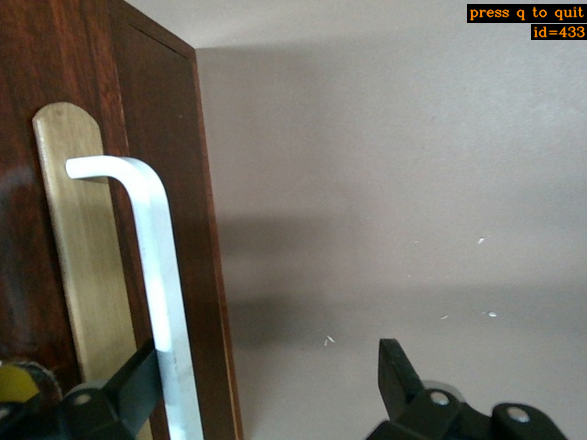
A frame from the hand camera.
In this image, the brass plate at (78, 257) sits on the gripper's left.
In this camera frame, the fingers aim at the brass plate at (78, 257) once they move up.
